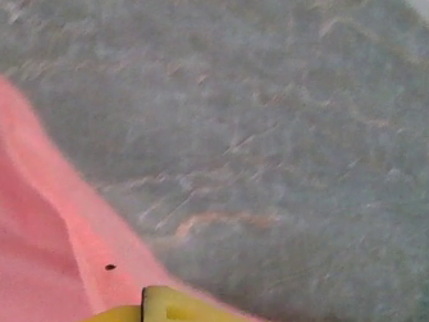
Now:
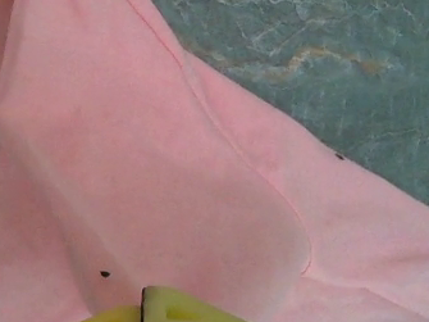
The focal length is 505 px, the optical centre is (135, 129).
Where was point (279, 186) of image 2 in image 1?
out of view
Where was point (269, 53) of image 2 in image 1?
[155, 226]
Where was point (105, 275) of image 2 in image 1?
moved
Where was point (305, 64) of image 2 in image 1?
[192, 230]
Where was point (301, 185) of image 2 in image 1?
out of view
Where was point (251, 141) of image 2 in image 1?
hidden
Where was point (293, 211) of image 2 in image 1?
out of view
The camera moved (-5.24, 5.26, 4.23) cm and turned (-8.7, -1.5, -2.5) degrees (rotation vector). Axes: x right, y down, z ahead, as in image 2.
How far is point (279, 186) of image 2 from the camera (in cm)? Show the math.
Match in image 1: out of view, so can't triangulate
Depth ≈ 24.1 cm
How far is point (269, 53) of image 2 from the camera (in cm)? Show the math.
Match in image 1: (155, 226)
Lens distortion: small
Corrected for the turn = (155, 226) rotated by (8.7, 1.5, 2.5) degrees = (165, 149)
Disparity in x = 165 - 269 = -104 px
Pixels from centre = 165 - 135 = 30 px
Depth = (focal length · move right - pixels from centre · move ahead) / disparity = (505 · (-5.24) - 30 · 4.23) / (-104) = (-2646.2 - 126.9) / (-104) = -2773.1 / (-104) = 26.7 cm
